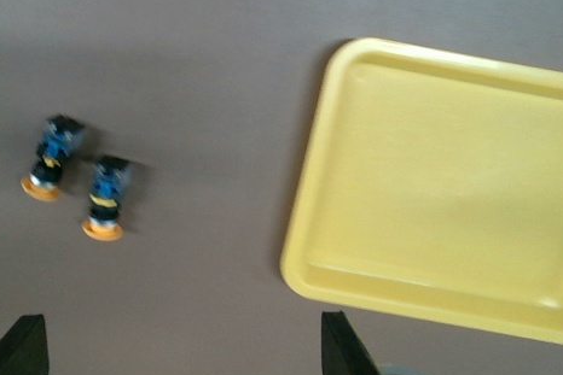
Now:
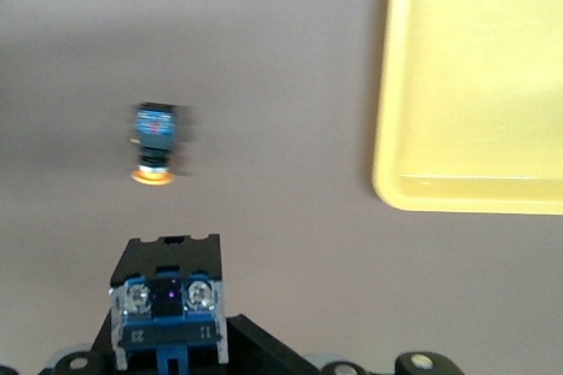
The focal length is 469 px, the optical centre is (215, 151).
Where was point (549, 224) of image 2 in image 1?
[429, 328]
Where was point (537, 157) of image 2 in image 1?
[426, 265]
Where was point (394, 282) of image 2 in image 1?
[286, 364]
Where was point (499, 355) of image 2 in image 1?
out of view
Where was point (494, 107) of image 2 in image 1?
[396, 215]
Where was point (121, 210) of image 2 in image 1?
[29, 252]
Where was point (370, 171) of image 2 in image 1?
[279, 254]
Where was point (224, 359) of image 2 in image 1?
moved
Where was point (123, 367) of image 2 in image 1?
on the gripper
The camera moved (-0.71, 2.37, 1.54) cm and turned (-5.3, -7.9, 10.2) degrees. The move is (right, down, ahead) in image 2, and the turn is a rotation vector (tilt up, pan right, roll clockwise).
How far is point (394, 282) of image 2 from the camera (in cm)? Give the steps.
Same point in image 1: (286, 364)
Lens distortion: small
Without the rotation = (286, 364) rotated by (5.3, 7.9, -10.2) degrees = (383, 299)
Shift in y = 299 - 282 = 17 px
Pixels from centre = 299 - 151 = 148 px
Depth = (focal length · move down - pixels from centre · move ahead) / shift = (469 · 2.37 - 148 · 1.54) / 17 = (1111.53 - 227.92) / 17 = 883.61 / 17 = 52.0 cm
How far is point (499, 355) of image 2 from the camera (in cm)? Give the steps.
Same point in image 1: out of view, so can't triangulate
Depth by eye ≈ 53.0 cm
